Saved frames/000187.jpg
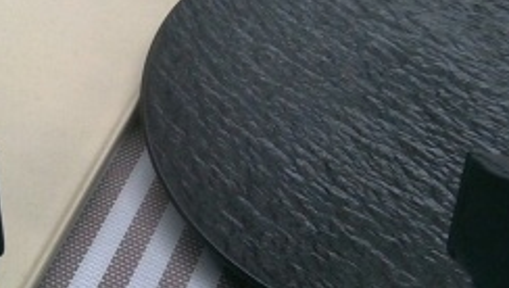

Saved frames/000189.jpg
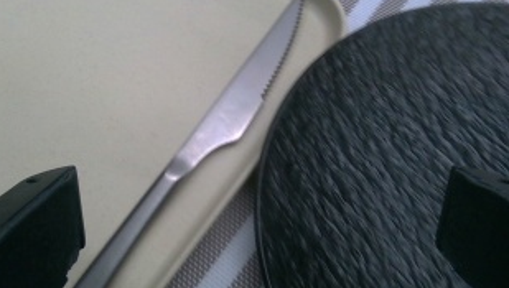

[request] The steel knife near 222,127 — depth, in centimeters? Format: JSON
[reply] {"result_cm": 18.4}
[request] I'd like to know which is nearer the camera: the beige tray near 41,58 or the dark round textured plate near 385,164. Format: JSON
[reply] {"result": "dark round textured plate"}
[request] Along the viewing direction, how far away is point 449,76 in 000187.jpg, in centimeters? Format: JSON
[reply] {"result_cm": 24.4}
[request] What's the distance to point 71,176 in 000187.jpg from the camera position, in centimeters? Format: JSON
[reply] {"result_cm": 20.5}
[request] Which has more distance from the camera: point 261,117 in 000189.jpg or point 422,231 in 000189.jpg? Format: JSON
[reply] {"result": "point 261,117 in 000189.jpg"}
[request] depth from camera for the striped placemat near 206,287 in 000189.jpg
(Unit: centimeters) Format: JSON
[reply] {"result_cm": 15.5}
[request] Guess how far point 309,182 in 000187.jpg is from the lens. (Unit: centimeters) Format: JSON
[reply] {"result_cm": 20.7}
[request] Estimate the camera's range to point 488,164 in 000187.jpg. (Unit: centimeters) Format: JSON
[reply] {"result_cm": 9.1}
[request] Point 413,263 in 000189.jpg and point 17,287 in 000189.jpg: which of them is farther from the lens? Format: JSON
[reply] {"result": "point 413,263 in 000189.jpg"}
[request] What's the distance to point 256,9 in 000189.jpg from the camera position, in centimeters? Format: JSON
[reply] {"result_cm": 21.2}
